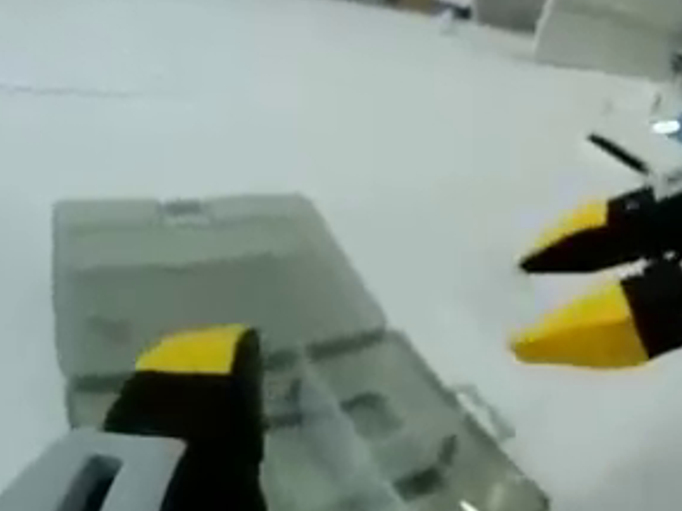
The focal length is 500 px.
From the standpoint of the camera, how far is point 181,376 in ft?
0.316

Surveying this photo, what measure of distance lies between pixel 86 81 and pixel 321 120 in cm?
27.1

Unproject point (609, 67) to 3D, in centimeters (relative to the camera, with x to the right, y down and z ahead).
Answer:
(73.2, -50.4, 117.6)

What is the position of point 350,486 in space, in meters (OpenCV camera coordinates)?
(-0.003, 0.110, 0.224)

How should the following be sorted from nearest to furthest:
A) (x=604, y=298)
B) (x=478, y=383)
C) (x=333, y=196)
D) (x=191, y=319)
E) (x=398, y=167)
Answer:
(x=604, y=298)
(x=191, y=319)
(x=478, y=383)
(x=333, y=196)
(x=398, y=167)

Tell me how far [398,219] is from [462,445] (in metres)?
0.239

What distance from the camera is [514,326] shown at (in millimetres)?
331

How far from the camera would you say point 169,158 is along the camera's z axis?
0.412 m

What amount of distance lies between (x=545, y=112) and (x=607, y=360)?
2.250ft

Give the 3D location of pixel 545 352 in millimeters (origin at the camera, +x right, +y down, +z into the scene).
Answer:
(69, 37, 167)

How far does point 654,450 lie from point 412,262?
0.699 feet

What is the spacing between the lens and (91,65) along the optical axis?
51.2 cm

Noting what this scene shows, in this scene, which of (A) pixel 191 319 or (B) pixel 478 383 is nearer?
(A) pixel 191 319

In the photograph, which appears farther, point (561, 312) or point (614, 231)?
point (614, 231)

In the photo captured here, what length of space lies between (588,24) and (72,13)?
1143mm

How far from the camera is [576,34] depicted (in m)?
1.046

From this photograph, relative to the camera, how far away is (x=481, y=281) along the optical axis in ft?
1.201

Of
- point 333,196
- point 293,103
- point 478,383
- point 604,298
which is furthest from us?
point 293,103

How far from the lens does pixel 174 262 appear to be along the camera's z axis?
0.881 feet

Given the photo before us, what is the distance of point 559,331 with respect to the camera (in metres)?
0.160

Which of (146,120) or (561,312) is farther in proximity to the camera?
(146,120)

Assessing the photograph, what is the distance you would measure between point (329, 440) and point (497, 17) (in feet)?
4.823

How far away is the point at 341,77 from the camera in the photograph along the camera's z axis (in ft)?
2.196
